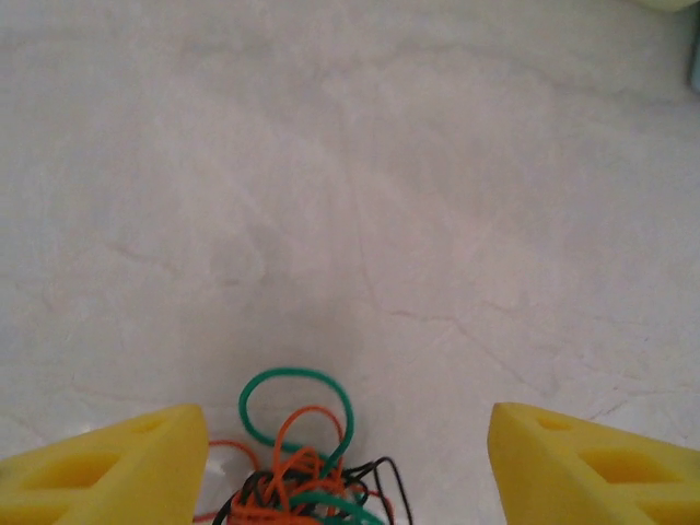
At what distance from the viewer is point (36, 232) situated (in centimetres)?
15.3

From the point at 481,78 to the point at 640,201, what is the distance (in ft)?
0.323

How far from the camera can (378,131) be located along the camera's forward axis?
177 mm

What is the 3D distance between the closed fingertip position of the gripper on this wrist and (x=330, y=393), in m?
0.085

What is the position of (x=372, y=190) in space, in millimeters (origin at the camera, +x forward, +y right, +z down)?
(177, 12, -30)

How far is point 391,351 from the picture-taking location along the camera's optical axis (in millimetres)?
180

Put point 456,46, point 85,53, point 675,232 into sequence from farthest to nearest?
point 675,232 → point 456,46 → point 85,53

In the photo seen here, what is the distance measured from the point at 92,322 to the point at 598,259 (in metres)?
0.218

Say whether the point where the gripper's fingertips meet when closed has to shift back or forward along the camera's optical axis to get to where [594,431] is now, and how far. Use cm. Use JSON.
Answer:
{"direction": "back", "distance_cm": 1.8}

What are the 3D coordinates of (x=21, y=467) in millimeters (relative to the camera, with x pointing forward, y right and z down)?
(66, -50, 31)

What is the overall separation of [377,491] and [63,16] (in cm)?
21.7

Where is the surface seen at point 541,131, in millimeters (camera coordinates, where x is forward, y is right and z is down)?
(192, 89, -60)

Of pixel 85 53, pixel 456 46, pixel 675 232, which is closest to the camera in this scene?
pixel 85 53

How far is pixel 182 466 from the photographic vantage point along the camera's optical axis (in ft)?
0.268

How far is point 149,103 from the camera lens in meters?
0.159

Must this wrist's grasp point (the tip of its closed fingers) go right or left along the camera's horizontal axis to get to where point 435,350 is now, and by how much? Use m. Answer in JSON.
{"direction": "right", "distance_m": 0.039}

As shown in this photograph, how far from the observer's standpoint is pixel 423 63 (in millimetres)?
180

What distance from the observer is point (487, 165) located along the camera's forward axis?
0.187 meters

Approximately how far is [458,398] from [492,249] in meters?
0.067

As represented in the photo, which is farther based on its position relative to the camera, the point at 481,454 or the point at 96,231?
the point at 481,454

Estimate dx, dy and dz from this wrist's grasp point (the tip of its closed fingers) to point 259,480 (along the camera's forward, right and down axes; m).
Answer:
(0.059, -0.031, 0.042)

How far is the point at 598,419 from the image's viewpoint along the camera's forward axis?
0.663ft

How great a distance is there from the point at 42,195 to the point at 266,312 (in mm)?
91

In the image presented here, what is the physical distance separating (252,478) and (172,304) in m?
0.070

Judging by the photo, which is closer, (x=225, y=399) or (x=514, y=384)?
(x=225, y=399)

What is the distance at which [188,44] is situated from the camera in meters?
0.162

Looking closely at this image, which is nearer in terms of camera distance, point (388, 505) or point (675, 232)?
point (388, 505)
